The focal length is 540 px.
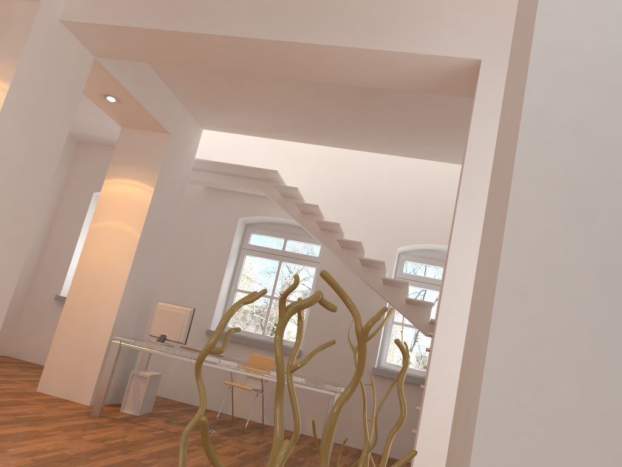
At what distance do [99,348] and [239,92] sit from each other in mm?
3004

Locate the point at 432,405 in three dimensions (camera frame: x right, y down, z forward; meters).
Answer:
(0.66, 0.94, 2.95)

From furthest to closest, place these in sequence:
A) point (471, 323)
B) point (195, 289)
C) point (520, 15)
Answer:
point (195, 289), point (520, 15), point (471, 323)

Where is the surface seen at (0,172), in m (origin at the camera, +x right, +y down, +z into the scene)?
(-2.22, -0.43, 3.85)

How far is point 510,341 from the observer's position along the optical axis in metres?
0.67

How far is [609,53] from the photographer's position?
29.1 inches

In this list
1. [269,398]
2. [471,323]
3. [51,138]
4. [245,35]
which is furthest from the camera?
[269,398]

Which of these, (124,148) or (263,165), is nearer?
(124,148)

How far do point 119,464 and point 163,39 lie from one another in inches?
120

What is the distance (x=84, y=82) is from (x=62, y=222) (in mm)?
4304

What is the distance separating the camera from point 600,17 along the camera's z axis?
2.47 feet

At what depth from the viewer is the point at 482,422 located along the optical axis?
65 cm

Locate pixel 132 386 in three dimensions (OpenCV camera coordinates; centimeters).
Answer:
(-185, 158, 557)

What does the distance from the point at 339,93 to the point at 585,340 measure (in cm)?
470

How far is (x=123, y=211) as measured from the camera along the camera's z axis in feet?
19.4

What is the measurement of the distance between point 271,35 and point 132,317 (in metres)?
3.59

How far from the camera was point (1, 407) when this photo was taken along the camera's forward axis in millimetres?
4463

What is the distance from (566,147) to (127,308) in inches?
223

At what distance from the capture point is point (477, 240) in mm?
3135

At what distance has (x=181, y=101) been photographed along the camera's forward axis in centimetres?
613

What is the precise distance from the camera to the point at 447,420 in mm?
2914

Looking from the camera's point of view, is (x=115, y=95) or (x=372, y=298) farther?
(x=372, y=298)
